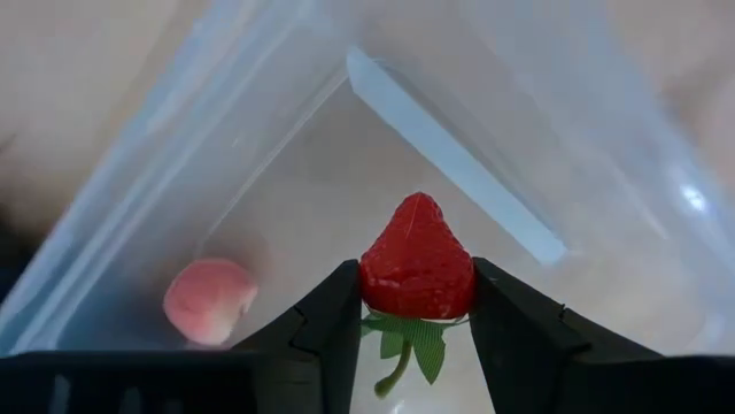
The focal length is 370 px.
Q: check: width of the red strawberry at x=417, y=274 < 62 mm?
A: yes
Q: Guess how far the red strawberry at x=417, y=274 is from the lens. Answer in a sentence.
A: The distance between the lens and the red strawberry at x=417, y=274 is 91 mm.
